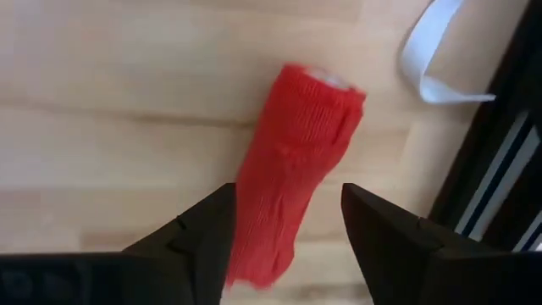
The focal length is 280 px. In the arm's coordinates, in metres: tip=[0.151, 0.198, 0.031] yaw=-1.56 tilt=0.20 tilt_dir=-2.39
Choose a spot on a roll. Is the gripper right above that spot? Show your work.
Roll: pixel (296, 161)
Spot straight below the gripper: (285, 167)
Offset right in the picture: about 0.005 m
Offset up in the picture: about 0.003 m
Picture right, in the arm's axes = (cos(yaw), sin(yaw)) = (cos(-1.56), sin(-1.56)) = (0.011, -1.000)
Picture up, in the arm's axes = (-sin(yaw), cos(yaw)) = (1.000, 0.011)
Move = offset right * picture right + offset up * picture up = 0.005 * (0.011, -1.000) + 0.003 * (1.000, 0.011) = (0.003, -0.005) m
New position = tip + move = (0.151, 0.198) + (0.003, -0.005) = (0.154, 0.193) m
Distance to move = sqrt(0.003^2 + (-0.005)^2) = 0.006 m
Lined up (within 0.02 m)? 0.006 < 0.02, so yes
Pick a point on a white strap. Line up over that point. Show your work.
White strap: pixel (432, 51)
Spot straight below the gripper: (285, 167)
Offset right in the picture: about 0.081 m
Offset up in the picture: about 0.046 m
Picture right, in the arm's axes = (cos(yaw), sin(yaw)) = (cos(-1.56), sin(-1.56)) = (0.011, -1.000)
Picture up, in the arm's axes = (-sin(yaw), cos(yaw)) = (1.000, 0.011)
Move = offset right * picture right + offset up * picture up = 0.081 * (0.011, -1.000) + 0.046 * (1.000, 0.011) = (0.047, -0.080) m
New position = tip + move = (0.151, 0.198) + (0.047, -0.080) = (0.198, 0.118) m
Distance to move = sqrt(0.047^2 + (-0.080)^2) = 0.093 m
Lined up before moving (within 0.02 m)? 0.093 >= 0.02, so no
